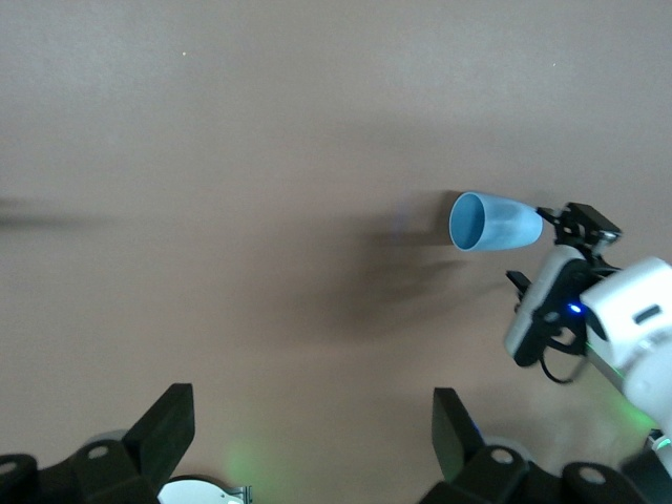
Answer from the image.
- Horizontal alignment with the cup requires moving which way, left or right?
- Right.
- Determine the axial distance between the fingertips and the cup.
- Approx. 34.9 centimetres.
